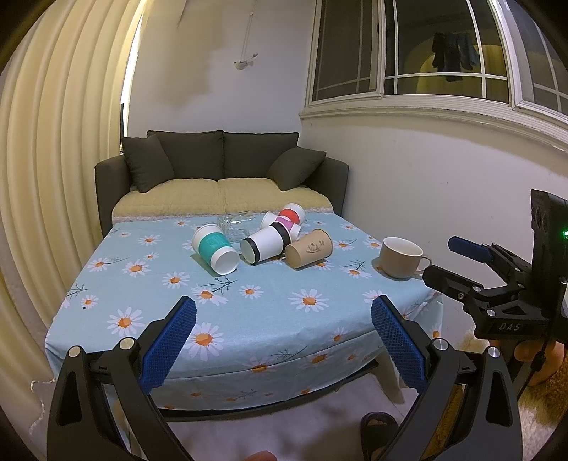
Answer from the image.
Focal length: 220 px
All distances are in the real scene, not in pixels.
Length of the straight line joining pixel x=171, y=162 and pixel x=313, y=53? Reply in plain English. ~1.41 meters
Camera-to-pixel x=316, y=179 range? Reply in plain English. I'd say 1.30 meters.
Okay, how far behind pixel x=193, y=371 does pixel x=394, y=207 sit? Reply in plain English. About 0.67 meters.
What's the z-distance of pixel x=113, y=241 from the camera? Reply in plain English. Approximately 0.46 meters.
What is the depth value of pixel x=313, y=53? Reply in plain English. Its depth is about 1.31 meters.
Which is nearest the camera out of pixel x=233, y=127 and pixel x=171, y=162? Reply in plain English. The nearer one is pixel x=171, y=162.
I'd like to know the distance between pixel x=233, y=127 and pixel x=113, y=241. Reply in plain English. I get 1.33 meters.
